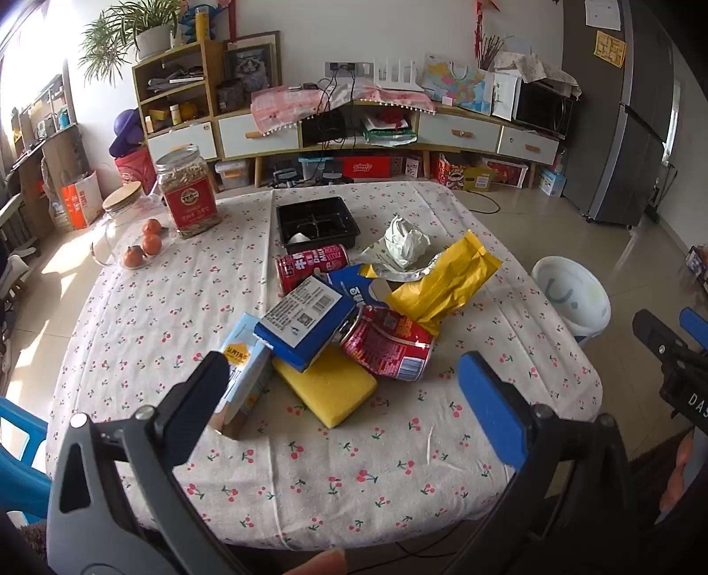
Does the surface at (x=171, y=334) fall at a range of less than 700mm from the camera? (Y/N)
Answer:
Y
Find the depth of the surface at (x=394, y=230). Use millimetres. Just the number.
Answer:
365
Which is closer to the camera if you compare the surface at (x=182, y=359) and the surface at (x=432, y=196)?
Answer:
surface at (x=182, y=359)
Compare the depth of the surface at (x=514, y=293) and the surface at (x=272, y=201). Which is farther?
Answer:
surface at (x=272, y=201)
